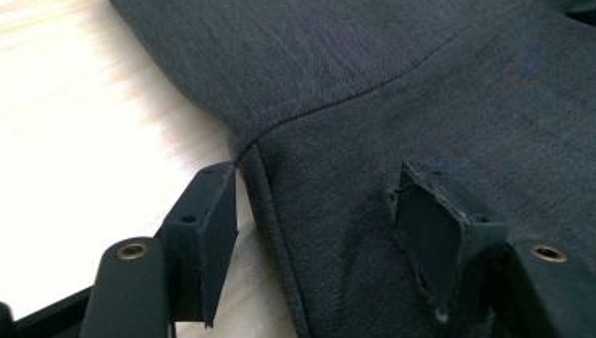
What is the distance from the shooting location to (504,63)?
0.19 metres

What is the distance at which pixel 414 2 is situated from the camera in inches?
7.85

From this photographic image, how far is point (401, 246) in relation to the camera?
0.10 meters

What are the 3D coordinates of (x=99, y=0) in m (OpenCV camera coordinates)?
(-0.094, -0.079, 0.163)

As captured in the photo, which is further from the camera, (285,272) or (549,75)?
(549,75)

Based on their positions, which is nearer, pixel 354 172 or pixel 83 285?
pixel 83 285

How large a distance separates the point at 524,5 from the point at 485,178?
135 mm

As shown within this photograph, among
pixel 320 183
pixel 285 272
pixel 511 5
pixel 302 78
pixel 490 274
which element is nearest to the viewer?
pixel 490 274

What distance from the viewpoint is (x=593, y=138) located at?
0.17 meters

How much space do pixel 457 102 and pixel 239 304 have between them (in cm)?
14.1

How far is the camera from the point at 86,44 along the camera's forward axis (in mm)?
148

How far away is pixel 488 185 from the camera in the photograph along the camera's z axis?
144 mm

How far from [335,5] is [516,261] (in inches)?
6.35

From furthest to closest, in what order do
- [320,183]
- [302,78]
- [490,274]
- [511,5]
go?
[511,5] > [302,78] > [320,183] > [490,274]

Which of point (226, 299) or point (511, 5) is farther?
point (511, 5)

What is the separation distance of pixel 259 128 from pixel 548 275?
96mm

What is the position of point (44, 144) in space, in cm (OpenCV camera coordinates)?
(-9.0, -0.9, 12.2)

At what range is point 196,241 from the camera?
2.75 inches

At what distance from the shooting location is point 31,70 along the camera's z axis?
137mm

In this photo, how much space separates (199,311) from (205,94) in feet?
0.28

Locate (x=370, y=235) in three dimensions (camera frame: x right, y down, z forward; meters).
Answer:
(0.023, 0.021, 0.111)

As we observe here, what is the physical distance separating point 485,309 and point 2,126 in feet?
0.53

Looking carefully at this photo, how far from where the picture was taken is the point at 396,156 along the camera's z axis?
0.479ft
